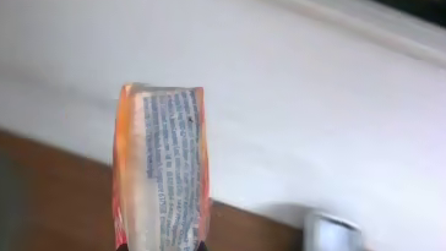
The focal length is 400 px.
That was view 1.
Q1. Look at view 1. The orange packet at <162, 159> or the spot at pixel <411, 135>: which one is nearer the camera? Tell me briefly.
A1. Closer: the orange packet at <162, 159>

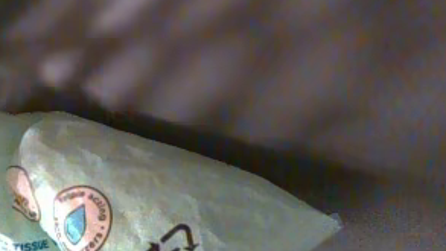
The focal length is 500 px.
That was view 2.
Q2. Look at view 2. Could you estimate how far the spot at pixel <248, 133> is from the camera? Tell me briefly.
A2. Approximately 9.9 cm.

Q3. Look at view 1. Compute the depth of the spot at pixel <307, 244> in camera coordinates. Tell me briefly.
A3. Roughly 66.7 cm.

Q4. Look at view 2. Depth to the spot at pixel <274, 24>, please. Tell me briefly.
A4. I'd say 9.3 cm.

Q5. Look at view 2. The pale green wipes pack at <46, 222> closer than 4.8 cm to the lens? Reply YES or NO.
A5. NO.

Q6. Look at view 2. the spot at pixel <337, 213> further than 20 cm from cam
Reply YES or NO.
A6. NO.

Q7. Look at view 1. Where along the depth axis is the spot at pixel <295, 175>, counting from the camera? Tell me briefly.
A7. Depth: 65.2 cm.

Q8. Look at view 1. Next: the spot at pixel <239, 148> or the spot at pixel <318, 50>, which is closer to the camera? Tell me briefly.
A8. I'd say the spot at pixel <318, 50>.

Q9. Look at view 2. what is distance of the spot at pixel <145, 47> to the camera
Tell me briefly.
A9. 10.2 cm.

